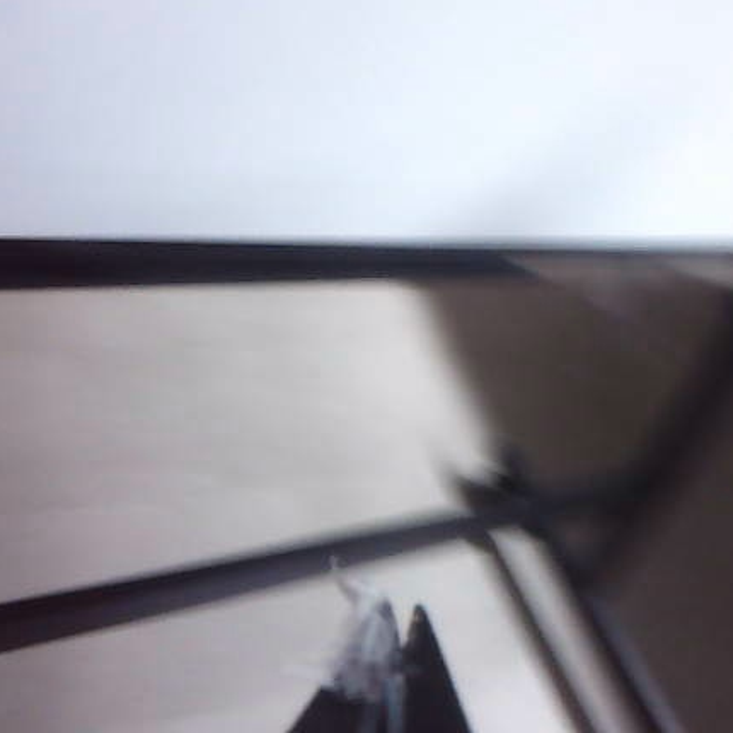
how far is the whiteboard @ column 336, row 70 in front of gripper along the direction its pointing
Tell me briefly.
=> Something like 36.3 centimeters.
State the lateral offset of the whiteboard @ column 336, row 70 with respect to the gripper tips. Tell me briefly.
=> Best guess: 6.6 centimeters to the left.
